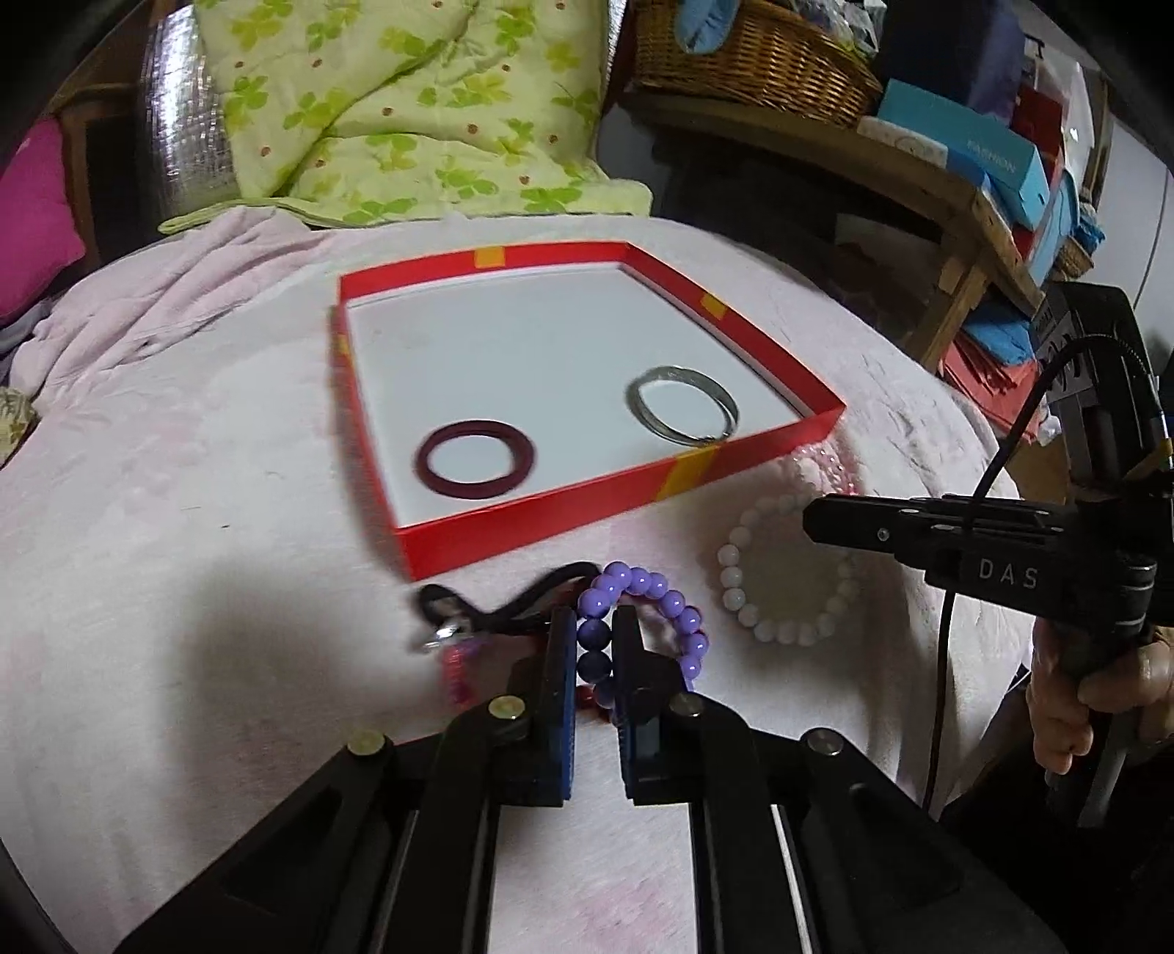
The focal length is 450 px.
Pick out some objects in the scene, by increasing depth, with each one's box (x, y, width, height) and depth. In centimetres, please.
1. black cord: [416, 561, 185, 75], 15.4 cm
2. white bead bracelet: [717, 494, 143, 153], 18.2 cm
3. dark red bangle: [415, 420, 121, 80], 20.8 cm
4. silver bangle: [627, 365, 112, 82], 24.2 cm

